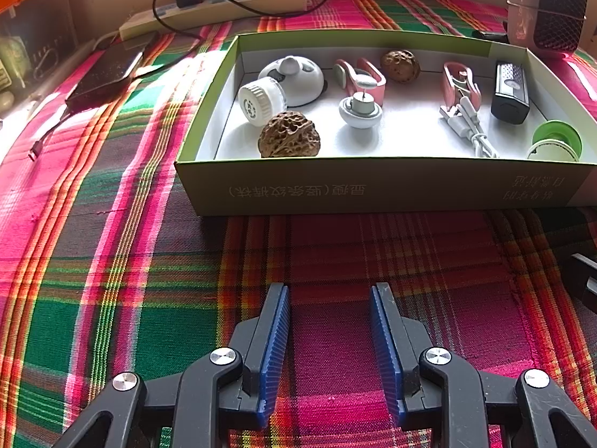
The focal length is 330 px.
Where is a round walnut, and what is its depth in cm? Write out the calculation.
Pixel: (288, 134)
Opposite edges: (259, 134), (317, 133)
Span in pixels = √((317 - 259)² + (134 - 133)²) = 58 px
Real span ≈ 2.8 cm
Depth = focal length × real span / span in pixels = 330 × 2.8 / 58 = 15.9 cm
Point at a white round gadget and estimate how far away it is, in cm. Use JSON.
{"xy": [261, 100], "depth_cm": 17.7}
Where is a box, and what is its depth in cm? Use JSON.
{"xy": [416, 166], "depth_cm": 12.9}
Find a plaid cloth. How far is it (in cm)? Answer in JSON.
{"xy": [86, 270], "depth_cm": 13.5}
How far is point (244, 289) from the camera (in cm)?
13.1
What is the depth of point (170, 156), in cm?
18.6
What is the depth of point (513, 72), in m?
0.210
